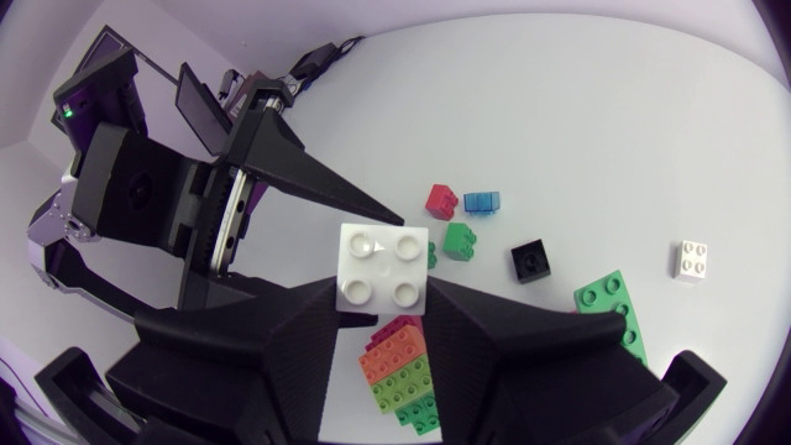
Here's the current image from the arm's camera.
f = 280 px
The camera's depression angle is 46°.
